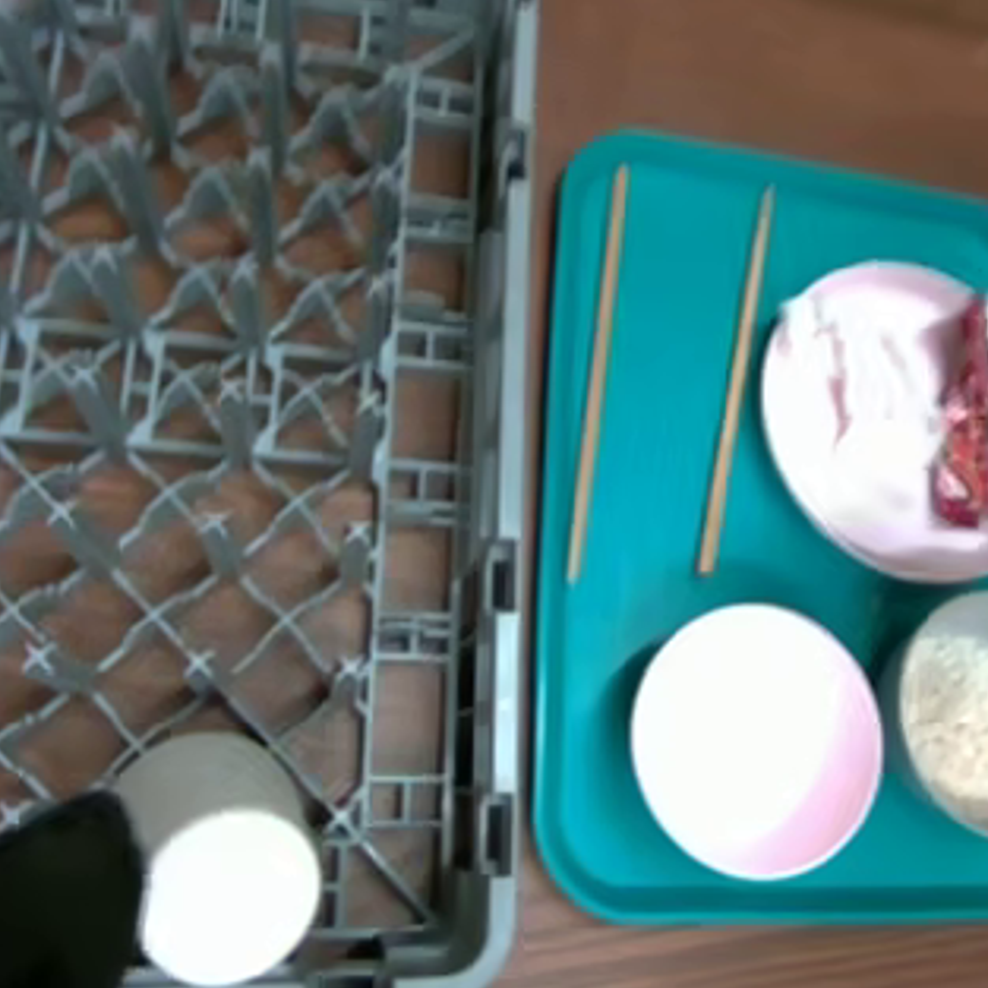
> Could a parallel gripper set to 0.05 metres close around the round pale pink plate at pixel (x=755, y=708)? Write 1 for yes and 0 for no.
0
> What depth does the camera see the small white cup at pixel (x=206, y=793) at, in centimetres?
I'd say 34.1 centimetres.
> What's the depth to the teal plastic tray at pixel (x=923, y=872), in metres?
Close to 0.513 metres.
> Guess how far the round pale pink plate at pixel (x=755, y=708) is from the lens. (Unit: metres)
Approximately 0.489 metres.
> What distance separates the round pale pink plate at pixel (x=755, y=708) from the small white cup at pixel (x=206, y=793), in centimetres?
They're about 25.0 centimetres apart.
